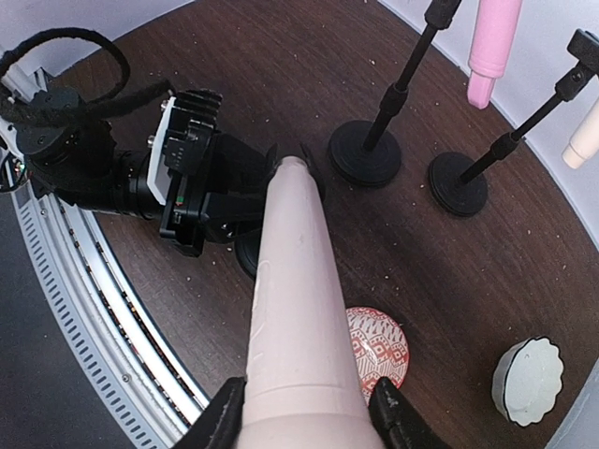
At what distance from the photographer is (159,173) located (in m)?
0.187

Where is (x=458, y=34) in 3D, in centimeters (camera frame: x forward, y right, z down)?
(52.7, 32.0, -39.2)

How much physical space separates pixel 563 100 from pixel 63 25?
79.8 cm

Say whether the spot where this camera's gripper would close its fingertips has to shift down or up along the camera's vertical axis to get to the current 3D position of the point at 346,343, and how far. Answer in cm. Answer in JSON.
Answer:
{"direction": "up", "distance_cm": 1.8}

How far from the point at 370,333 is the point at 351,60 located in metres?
0.451

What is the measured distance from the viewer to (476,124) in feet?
1.672

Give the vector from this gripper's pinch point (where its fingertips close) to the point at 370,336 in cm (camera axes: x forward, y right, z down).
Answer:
(27.4, 7.9, 8.4)

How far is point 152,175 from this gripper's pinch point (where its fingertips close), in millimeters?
158

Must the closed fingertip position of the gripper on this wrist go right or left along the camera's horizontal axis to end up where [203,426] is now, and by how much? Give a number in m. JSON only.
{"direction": "left", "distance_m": 0.026}

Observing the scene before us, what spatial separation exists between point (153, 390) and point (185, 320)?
10.4cm

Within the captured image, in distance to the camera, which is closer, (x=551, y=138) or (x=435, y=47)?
(x=551, y=138)

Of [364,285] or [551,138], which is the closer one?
[364,285]

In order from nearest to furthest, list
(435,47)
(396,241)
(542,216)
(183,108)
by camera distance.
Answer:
(183,108) < (396,241) < (542,216) < (435,47)

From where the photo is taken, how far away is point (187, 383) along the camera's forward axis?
338 millimetres

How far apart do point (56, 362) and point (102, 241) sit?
0.187 meters

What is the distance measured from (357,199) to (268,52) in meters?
0.305

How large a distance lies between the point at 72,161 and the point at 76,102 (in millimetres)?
40

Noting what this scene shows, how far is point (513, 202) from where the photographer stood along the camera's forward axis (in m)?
0.470

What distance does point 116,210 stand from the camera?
0.237m

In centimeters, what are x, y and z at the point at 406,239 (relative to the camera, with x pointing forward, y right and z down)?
(42.5, 14.1, 2.4)

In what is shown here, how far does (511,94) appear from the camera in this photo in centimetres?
51.5

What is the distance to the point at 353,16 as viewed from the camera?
1.837 feet

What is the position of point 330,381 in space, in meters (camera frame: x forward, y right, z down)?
(0.074, 0.007, 0.041)

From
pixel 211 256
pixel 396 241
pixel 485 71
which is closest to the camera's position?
pixel 485 71

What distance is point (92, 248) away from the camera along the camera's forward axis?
370 millimetres

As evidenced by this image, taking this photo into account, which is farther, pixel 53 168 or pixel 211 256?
pixel 211 256

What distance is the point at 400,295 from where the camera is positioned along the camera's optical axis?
0.401 m
